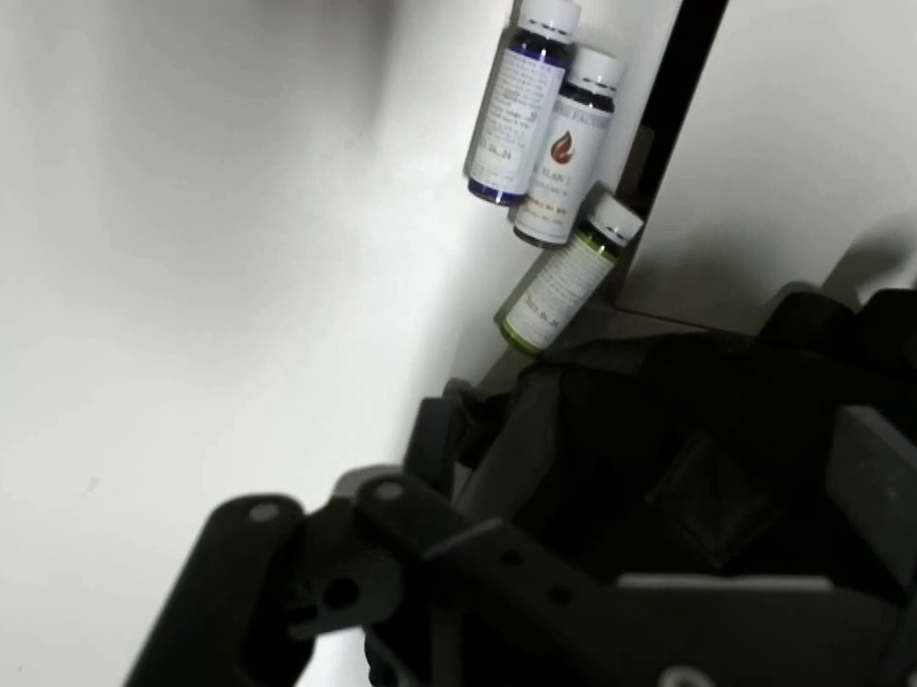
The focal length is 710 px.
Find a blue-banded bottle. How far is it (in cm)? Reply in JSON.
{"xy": [519, 114], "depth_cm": 26.8}
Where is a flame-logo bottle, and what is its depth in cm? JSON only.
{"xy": [570, 163], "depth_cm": 27.8}
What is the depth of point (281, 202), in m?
0.293
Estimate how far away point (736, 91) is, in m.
0.298
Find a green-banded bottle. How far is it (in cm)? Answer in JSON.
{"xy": [568, 283], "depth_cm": 30.4}
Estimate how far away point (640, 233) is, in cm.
32.3
